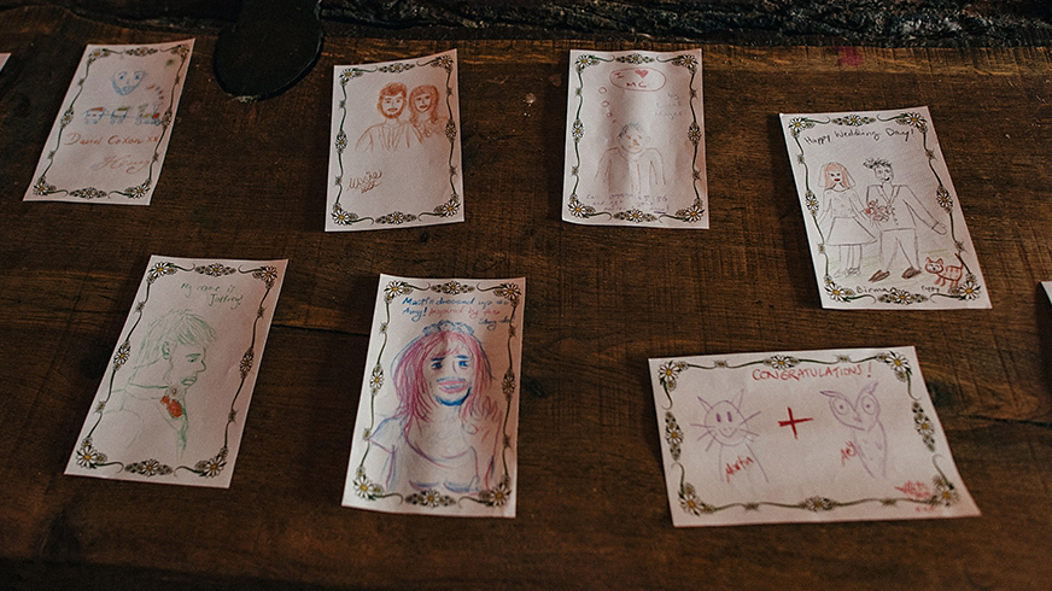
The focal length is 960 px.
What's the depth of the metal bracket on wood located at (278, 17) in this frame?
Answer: 60.3 cm
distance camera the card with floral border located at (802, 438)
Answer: 43.4 cm
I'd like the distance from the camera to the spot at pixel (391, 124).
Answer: 54.9 cm
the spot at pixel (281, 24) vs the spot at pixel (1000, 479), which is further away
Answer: The spot at pixel (281, 24)
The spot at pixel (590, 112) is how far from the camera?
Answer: 54.1 cm
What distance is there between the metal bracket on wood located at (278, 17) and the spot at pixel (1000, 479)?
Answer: 46.8 cm
